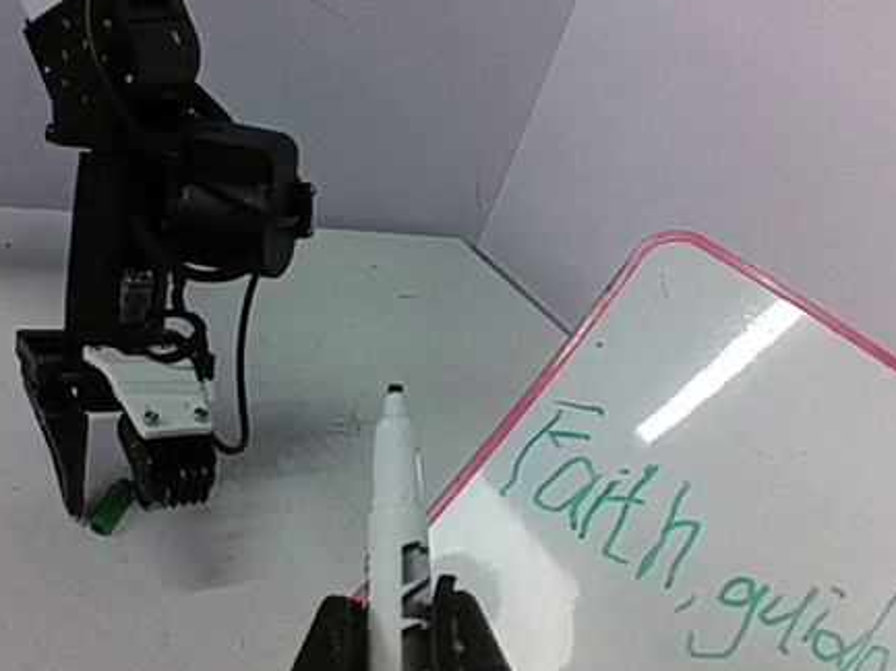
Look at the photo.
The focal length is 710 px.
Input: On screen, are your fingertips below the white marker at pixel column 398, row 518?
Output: yes
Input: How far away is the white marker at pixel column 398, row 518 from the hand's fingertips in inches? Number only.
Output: 0.7
